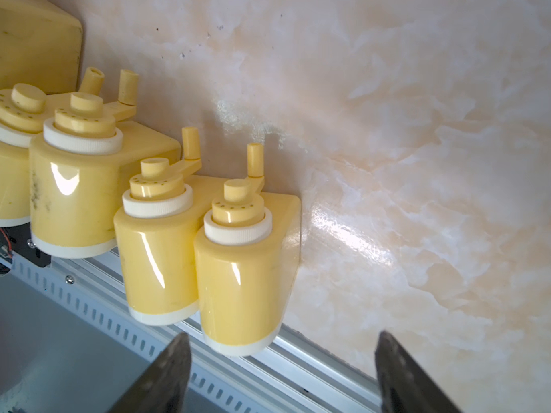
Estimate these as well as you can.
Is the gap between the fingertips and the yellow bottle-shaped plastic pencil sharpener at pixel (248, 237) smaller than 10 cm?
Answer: yes
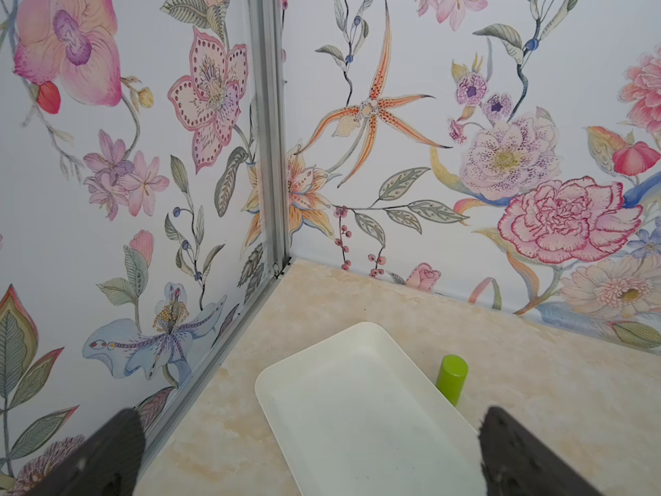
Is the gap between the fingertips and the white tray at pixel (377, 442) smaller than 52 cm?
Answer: yes
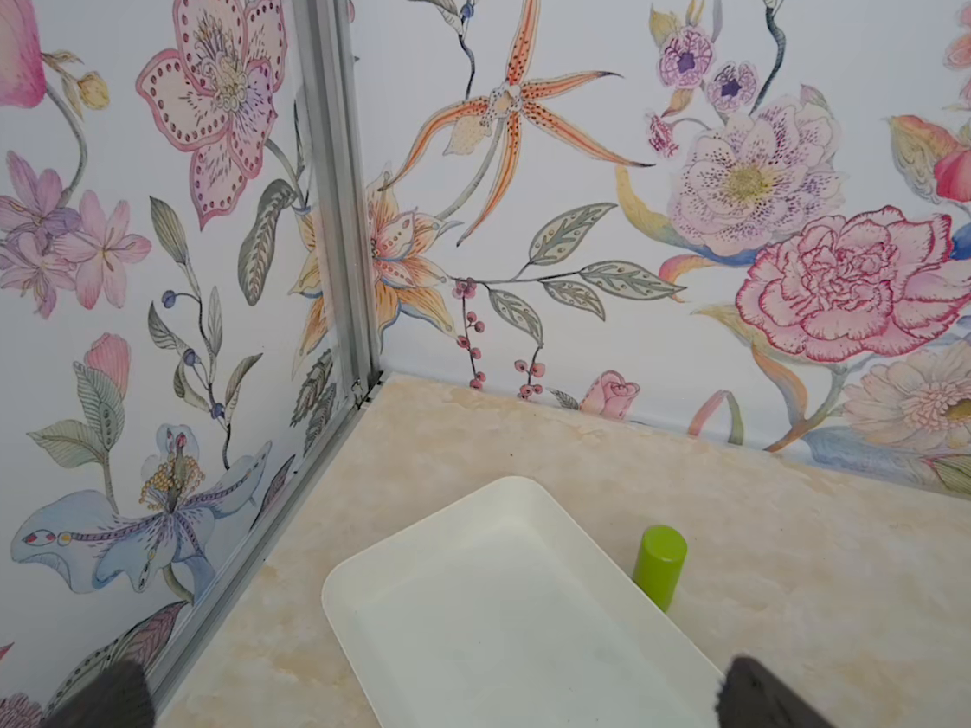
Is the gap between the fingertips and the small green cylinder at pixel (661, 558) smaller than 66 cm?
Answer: yes
